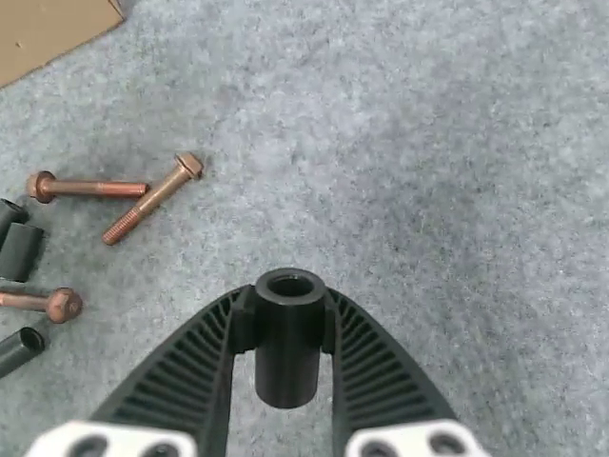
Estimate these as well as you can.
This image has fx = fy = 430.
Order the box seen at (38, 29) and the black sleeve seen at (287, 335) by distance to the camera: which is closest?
The black sleeve
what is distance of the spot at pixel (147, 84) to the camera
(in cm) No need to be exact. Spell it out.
Twenty-nine centimetres
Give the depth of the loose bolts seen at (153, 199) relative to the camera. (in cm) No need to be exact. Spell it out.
Twenty-six centimetres
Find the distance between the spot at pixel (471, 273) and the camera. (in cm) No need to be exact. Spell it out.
Twenty-three centimetres
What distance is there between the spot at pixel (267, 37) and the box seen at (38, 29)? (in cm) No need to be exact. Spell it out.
Fifteen centimetres
